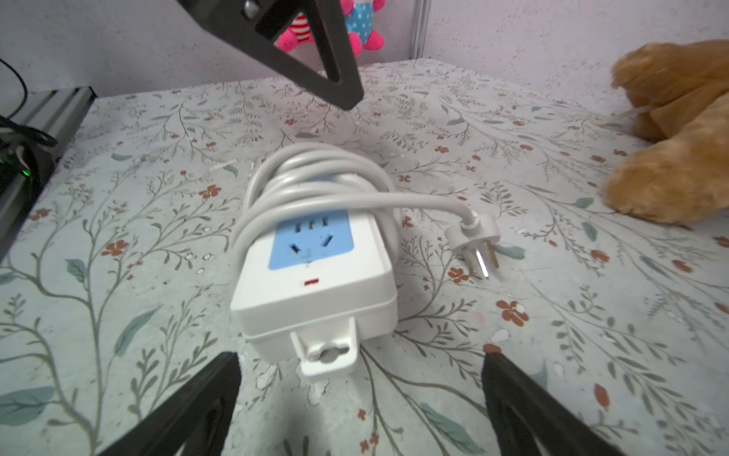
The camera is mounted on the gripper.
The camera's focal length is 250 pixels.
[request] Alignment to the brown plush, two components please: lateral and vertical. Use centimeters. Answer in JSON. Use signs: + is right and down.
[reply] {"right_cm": 22.6, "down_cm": -2.7}
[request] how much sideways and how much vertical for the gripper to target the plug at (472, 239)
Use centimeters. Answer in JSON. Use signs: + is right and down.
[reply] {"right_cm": 6.8, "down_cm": -0.8}
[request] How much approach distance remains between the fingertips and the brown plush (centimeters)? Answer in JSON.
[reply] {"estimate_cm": 12.6}
